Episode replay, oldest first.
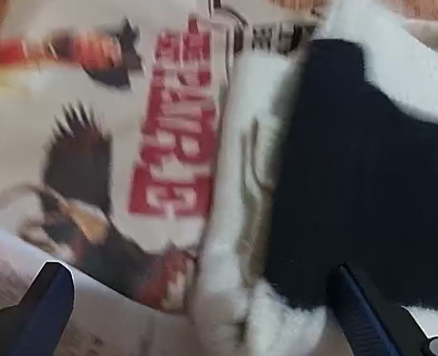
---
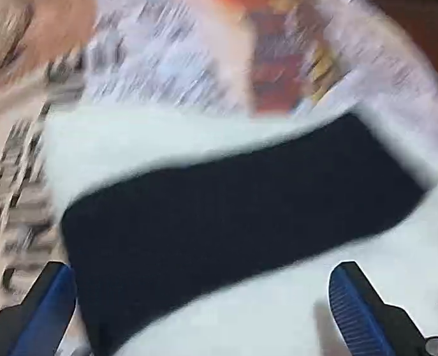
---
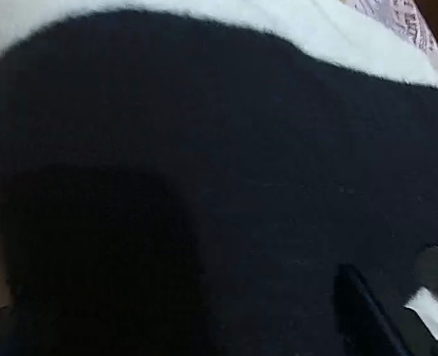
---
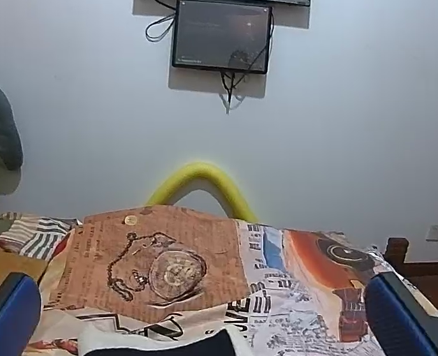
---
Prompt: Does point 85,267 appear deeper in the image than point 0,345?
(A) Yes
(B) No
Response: A

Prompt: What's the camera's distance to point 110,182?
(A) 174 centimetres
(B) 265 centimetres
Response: A

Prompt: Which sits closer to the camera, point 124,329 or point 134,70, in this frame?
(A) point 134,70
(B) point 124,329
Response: B

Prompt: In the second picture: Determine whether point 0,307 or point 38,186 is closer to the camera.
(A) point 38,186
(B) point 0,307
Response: B

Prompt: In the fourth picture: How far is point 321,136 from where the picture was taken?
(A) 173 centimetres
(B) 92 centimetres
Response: A

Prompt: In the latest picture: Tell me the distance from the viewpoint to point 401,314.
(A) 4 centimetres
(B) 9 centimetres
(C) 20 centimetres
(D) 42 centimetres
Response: B

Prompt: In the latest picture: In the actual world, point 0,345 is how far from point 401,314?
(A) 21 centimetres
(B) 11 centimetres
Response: B

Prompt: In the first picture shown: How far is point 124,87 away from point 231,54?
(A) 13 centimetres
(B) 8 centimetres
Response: B

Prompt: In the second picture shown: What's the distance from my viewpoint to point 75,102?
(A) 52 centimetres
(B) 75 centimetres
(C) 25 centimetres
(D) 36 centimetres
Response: D

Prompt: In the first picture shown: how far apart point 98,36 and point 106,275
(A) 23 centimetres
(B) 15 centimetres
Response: B

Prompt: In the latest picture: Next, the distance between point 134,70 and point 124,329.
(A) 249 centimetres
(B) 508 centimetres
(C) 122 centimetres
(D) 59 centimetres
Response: C

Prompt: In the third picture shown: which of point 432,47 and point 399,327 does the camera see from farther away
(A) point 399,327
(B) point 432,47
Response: B

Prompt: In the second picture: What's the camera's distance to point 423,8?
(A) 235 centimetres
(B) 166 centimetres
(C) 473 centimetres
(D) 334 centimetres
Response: B

